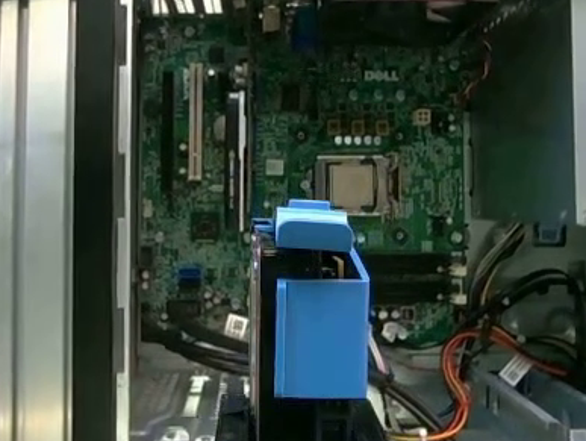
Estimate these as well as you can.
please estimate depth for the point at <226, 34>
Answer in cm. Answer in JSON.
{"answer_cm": 44}

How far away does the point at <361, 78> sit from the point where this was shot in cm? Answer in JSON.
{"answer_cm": 45}

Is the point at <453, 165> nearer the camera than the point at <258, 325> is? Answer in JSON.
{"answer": false}

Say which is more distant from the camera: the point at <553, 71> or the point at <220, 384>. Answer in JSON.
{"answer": "point at <220, 384>"}

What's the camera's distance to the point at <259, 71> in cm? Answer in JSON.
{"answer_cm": 45}

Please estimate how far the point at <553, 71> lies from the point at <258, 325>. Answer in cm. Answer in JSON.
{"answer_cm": 28}

